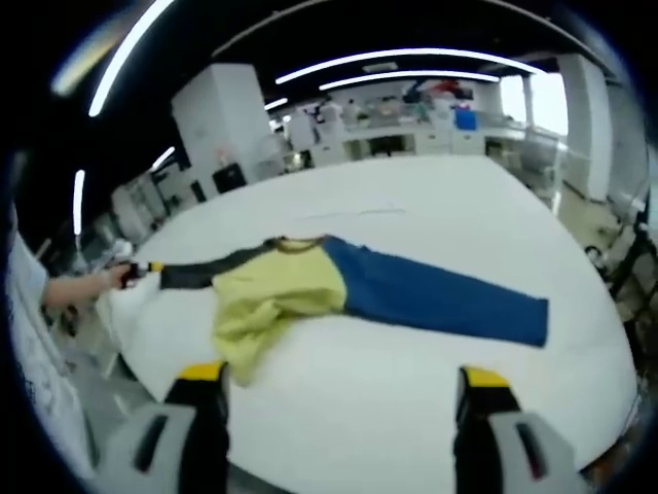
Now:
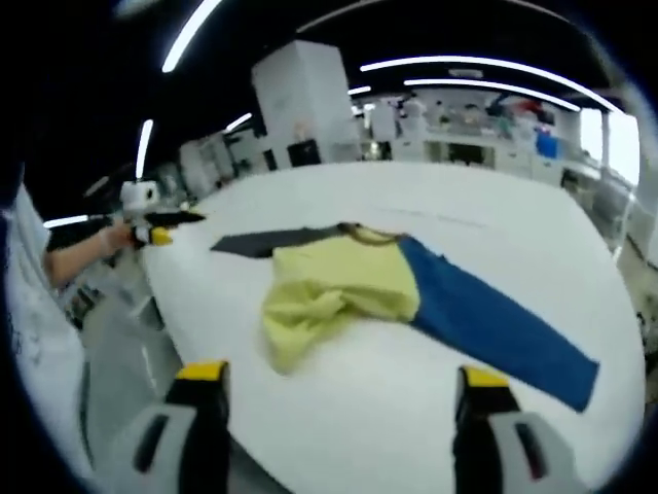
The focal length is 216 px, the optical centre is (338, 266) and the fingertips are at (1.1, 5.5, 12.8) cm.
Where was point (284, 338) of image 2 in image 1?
[235, 353]
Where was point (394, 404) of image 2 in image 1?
[347, 387]
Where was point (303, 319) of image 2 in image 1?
[247, 332]
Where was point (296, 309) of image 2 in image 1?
[239, 325]
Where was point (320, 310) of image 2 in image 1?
[259, 321]
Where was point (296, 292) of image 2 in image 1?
[236, 311]
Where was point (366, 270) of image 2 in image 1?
[296, 276]
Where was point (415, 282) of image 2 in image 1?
[341, 276]
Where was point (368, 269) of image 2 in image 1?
[297, 275]
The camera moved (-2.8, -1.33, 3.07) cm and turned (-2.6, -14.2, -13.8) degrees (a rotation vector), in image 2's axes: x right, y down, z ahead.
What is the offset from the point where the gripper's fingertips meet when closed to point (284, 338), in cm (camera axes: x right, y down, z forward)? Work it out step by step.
Match in image 1: (235, 353)
Lens distortion: too large to triangulate
Estimated depth: about 23.7 cm
Right of the camera: about -6.3 cm
Down from the camera: about 8.4 cm
Offset = (right, down, depth) - fingertips = (-6.3, 8.4, 23.7) - (1.1, 5.5, 12.8) = (-7.4, 2.9, 10.9) cm
If I closed now, would that point be between the fingertips? no
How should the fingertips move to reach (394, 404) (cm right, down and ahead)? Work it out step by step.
Match in image 1: (347, 387)
Lens distortion: too large to triangulate
Estimated depth: about 19.1 cm
Right of the camera: about 6.0 cm
Down from the camera: about 14.8 cm
Offset = (right, down, depth) - fingertips = (6.0, 14.8, 19.1) - (1.1, 5.5, 12.8) = (4.9, 9.3, 6.3) cm
If I closed now, would that point be between the fingertips? no
